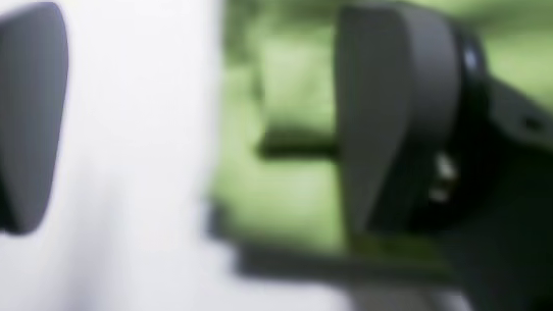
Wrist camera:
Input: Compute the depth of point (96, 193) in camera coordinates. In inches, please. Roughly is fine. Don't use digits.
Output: six inches
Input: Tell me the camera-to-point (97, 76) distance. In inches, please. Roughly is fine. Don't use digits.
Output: six inches
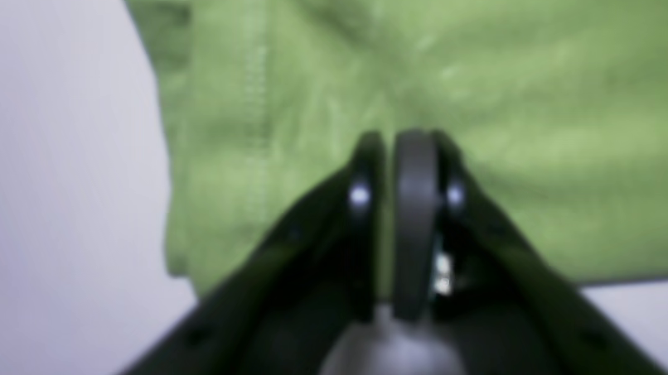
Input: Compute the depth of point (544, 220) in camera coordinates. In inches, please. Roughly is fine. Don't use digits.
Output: four inches
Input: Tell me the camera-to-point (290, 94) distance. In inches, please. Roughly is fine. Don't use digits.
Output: five inches
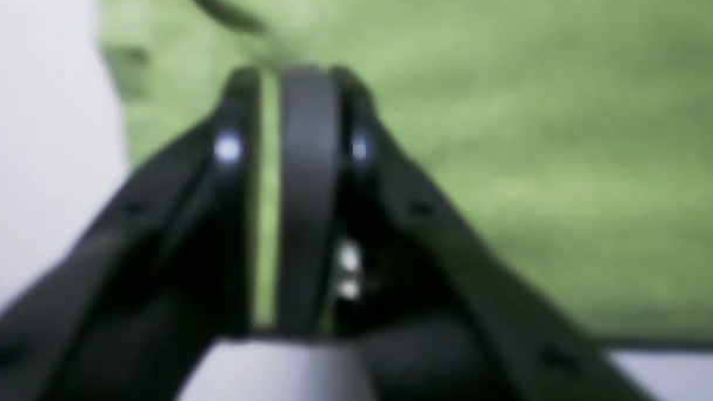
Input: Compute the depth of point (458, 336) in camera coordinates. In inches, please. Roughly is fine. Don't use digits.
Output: three inches
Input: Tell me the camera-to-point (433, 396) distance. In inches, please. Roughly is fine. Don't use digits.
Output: three inches
